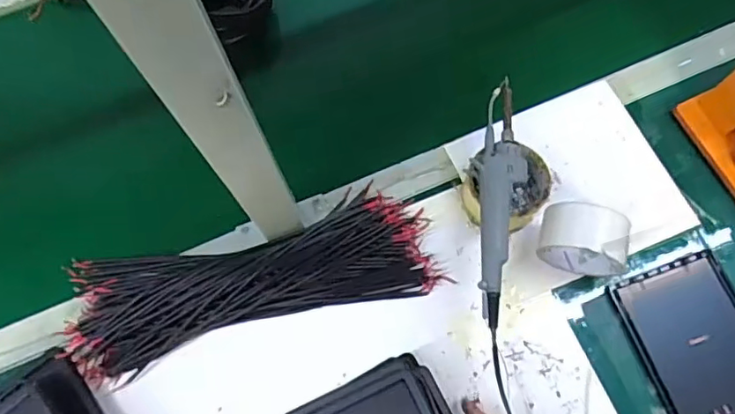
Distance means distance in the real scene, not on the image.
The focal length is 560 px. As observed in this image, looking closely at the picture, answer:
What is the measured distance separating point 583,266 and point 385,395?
0.837 ft

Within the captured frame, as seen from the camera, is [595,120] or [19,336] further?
[595,120]

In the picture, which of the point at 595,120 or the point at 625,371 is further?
the point at 595,120

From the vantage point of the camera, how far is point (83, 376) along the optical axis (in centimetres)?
54.4

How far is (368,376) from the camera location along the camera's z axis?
0.487 metres

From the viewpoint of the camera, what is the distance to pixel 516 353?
0.560 m

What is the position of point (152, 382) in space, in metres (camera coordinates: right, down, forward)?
(-0.232, 0.190, 0.610)

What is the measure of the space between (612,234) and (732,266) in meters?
0.158

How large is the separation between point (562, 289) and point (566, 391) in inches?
4.00

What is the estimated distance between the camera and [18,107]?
1.142 m

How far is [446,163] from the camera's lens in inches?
24.67

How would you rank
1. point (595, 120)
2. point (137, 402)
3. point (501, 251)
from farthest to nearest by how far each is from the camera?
point (595, 120) > point (137, 402) > point (501, 251)

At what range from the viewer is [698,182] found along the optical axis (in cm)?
61.6

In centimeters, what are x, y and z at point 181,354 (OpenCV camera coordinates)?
(-21.9, 17.3, 66.2)

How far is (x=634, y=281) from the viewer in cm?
57.9

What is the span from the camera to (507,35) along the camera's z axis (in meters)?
0.784

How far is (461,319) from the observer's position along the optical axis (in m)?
0.573

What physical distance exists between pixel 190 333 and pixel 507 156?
355 mm

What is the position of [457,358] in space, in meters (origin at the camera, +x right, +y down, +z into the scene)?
(0.089, 0.150, 0.558)

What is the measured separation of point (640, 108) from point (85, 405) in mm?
658

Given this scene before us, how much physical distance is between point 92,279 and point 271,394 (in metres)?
0.227

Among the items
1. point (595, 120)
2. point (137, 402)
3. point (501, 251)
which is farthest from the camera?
point (595, 120)

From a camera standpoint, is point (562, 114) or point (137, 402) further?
point (562, 114)
